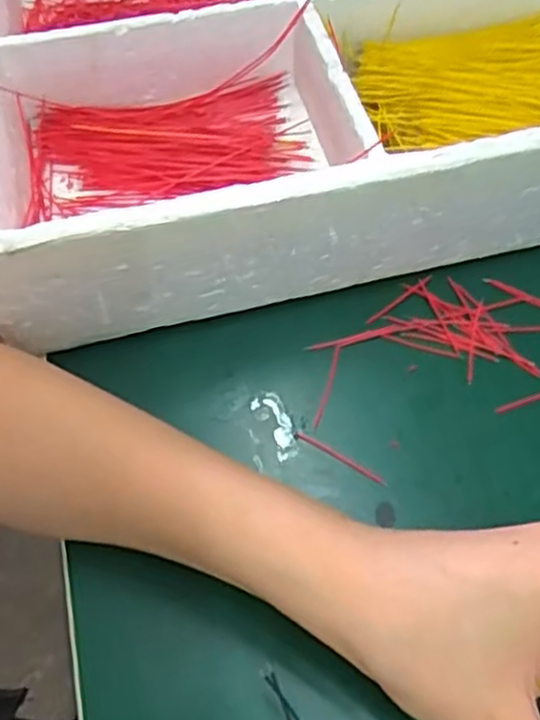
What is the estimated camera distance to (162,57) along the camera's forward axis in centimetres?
39.6

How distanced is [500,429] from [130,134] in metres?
0.257

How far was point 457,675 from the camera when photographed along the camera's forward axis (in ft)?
0.721

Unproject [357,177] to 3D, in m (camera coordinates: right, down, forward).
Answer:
(0.039, -0.080, 0.304)

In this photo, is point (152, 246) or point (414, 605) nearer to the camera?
point (414, 605)

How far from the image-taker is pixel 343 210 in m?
0.312

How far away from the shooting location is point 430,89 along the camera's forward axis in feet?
1.257

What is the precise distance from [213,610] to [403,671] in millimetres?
82

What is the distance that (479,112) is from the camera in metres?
0.375

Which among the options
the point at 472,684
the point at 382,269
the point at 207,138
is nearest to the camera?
the point at 472,684

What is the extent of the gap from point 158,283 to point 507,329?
17.3cm

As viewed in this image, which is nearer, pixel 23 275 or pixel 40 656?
pixel 23 275

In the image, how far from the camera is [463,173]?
31.1cm

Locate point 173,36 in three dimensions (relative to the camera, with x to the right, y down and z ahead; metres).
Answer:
(-0.054, -0.181, 0.387)

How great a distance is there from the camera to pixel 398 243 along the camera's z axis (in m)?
0.344

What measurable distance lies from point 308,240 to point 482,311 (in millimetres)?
99

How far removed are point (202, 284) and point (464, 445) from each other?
141 mm

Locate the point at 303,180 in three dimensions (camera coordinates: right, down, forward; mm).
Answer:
(15, -79, 306)

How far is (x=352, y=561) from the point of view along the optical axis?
9.45 inches

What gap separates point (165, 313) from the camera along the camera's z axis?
34.8 cm

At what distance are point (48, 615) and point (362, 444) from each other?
82.7 centimetres

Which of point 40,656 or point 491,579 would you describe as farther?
point 40,656

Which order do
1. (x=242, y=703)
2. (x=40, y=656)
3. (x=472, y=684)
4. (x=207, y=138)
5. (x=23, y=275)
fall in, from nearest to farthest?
(x=472, y=684)
(x=242, y=703)
(x=23, y=275)
(x=207, y=138)
(x=40, y=656)
